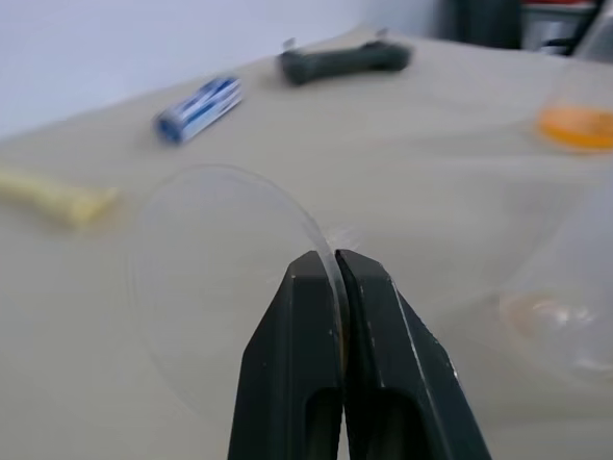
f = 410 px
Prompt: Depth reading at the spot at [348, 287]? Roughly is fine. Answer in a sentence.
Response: That's 7 centimeters.

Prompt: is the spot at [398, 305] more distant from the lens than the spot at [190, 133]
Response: no

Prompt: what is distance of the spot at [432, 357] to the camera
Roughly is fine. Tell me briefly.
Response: Looks like 6 centimeters.

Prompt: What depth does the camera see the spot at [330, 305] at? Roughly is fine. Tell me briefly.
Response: Looks like 7 centimeters.

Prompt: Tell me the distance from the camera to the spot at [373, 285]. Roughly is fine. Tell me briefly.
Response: 7 centimeters or so.

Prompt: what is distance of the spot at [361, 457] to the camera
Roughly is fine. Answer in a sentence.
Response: I'd estimate 7 centimeters.

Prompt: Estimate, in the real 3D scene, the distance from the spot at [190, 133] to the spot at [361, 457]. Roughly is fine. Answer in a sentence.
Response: My estimate is 45 centimeters.

